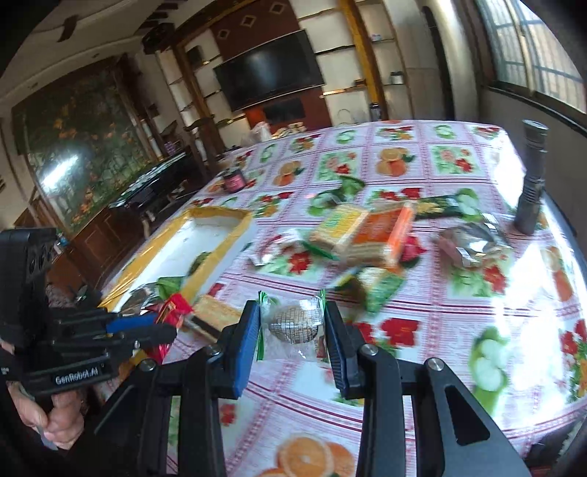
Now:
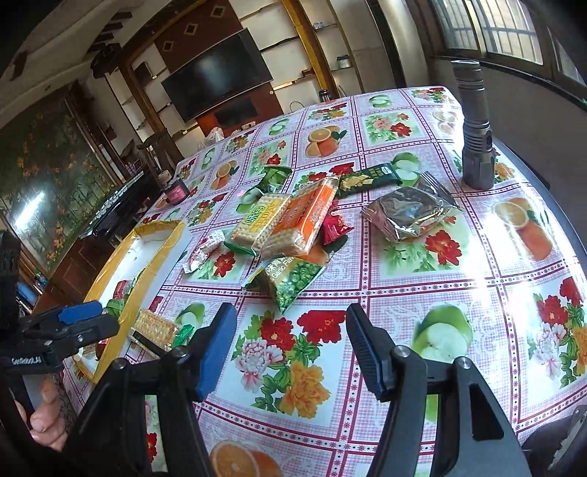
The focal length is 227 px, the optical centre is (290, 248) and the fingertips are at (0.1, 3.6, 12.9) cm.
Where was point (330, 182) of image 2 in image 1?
[410, 205]
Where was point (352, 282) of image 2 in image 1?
[424, 297]
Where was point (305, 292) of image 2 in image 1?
[387, 301]
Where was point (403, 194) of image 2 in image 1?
[469, 228]
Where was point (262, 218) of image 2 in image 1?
[342, 226]
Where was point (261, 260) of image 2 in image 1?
[347, 266]
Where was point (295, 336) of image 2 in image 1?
[374, 339]
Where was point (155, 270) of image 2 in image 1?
[220, 256]
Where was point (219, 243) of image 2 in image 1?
[295, 241]
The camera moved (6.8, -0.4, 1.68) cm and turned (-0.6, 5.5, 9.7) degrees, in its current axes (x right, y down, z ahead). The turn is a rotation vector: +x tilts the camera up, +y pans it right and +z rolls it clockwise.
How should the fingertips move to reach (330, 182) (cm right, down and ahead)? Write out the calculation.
Same point in image 1: (410, 205)
Lens distortion: too large to triangulate
Depth ≈ 24.4 cm
Right of the camera ≈ 4.4 cm
Down from the camera ≈ -7.4 cm
From the fingertips = (right, down, depth) - fingertips = (4.4, -7.4, 24.4) - (0.1, 3.6, 12.9) = (4.3, -11.0, 11.5) cm
Between the fingers? no
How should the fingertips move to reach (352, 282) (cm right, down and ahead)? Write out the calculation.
Same point in image 1: (424, 297)
Lens distortion: too large to triangulate
Depth ≈ 18.7 cm
Right of the camera ≈ 5.2 cm
Down from the camera ≈ 3.0 cm
From the fingertips = (right, down, depth) - fingertips = (5.2, 3.0, 18.7) - (0.1, 3.6, 12.9) = (5.1, -0.6, 5.8) cm
Between the fingers? no
